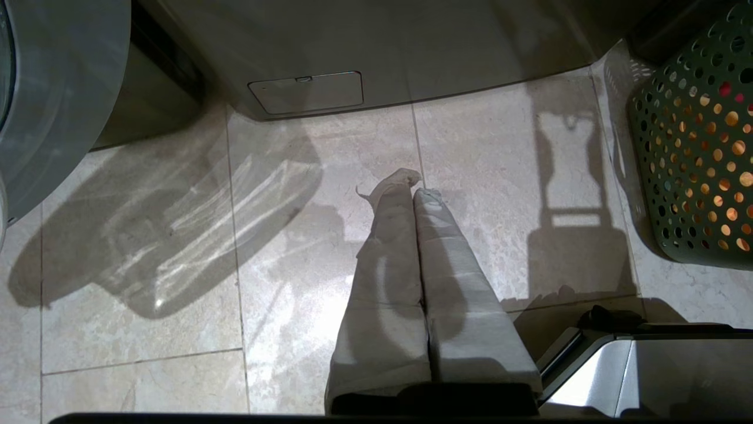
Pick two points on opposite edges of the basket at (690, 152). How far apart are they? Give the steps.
Physical size ≈ 30.4 cm
Edges: (690, 42), (690, 263)
Apparent size = 263 − 42 = 221 px
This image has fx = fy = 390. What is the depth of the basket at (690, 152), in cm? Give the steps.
Depth = focal length × physical size ÷ apparent size = 390 × 30.4 ÷ 221 = 53.6 cm
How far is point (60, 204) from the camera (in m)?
0.616
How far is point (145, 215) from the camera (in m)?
0.617
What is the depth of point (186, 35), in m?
0.400
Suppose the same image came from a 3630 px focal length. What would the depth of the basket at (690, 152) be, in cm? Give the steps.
Depth = focal length × physical size ÷ apparent size = 3630 × 30.4 ÷ 221 = 499.3 cm
